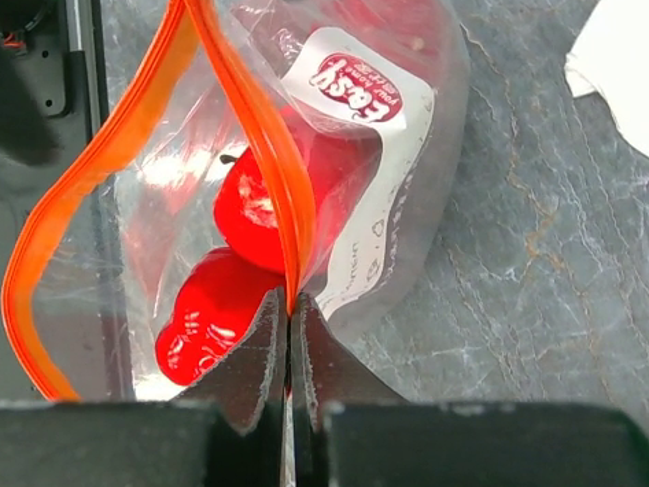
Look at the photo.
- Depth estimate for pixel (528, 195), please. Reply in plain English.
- The z-distance from the camera to pixel (528, 195) is 0.362 m.
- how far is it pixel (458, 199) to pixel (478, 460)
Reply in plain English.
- distance from pixel (458, 199) to pixel (478, 460) is roughly 0.349 m
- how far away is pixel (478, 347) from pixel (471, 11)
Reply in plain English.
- The straight-line distance between pixel (471, 11) and pixel (478, 347) is 0.229 m.
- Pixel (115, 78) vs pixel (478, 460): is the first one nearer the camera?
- No
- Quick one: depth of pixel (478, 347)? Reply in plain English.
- Looking through the camera, pixel (478, 347) is about 0.366 m away.
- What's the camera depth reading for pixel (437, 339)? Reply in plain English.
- The scene depth at pixel (437, 339) is 0.370 m.
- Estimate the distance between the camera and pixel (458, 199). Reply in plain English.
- From where the picture was taken, pixel (458, 199) is about 0.369 m away.
